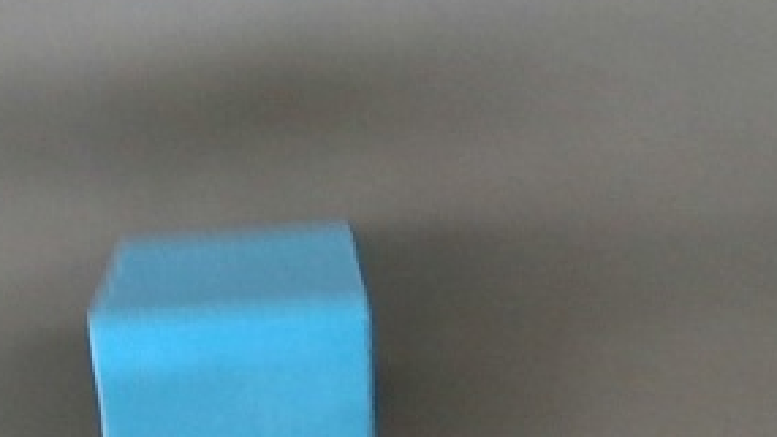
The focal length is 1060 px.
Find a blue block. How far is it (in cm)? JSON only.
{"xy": [229, 337], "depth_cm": 20.2}
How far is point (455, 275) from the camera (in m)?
0.271
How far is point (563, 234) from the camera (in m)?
0.269
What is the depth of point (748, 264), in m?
0.272
